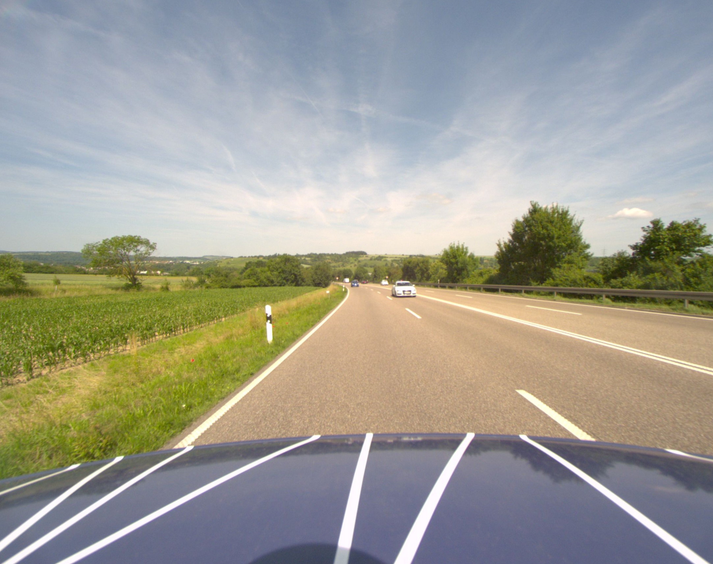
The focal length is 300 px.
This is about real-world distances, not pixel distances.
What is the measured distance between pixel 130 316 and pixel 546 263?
31.2 meters

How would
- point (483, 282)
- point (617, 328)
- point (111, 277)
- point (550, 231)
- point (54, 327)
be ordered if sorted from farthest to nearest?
1. point (111, 277)
2. point (483, 282)
3. point (550, 231)
4. point (54, 327)
5. point (617, 328)

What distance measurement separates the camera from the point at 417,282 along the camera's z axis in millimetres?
60872

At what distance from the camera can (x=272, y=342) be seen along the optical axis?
27.2 ft

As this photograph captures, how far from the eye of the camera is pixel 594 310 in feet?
45.6

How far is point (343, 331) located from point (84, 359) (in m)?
7.93

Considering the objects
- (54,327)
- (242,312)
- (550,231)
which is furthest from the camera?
(550,231)

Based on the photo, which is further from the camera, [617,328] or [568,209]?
[568,209]

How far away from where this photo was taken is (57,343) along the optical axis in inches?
443

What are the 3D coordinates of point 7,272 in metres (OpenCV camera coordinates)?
(-43.50, -1.13, 39.64)

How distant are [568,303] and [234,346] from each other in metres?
17.9

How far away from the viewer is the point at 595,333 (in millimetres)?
8321

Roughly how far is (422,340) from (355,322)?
4.34m

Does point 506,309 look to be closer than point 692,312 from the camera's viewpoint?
No

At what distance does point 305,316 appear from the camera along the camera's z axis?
45.2 ft

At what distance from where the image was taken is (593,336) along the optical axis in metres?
7.84

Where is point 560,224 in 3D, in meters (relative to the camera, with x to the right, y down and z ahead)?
(16.72, -4.61, 23.60)

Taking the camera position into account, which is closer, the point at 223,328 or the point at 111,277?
the point at 223,328

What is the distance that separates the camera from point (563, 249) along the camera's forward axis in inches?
900

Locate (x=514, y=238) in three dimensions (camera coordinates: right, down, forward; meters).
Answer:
(15.09, -4.11, 27.80)

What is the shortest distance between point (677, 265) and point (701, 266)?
2.36 meters

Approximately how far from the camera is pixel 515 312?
13600mm

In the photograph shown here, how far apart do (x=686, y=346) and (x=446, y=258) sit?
40.0 m
